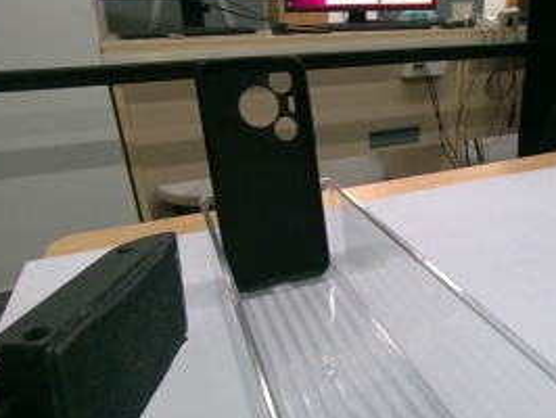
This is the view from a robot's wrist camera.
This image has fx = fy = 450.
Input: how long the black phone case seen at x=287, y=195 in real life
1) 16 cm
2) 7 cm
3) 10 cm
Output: 1
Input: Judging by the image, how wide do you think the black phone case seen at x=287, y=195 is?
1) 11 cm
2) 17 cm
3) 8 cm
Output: 3
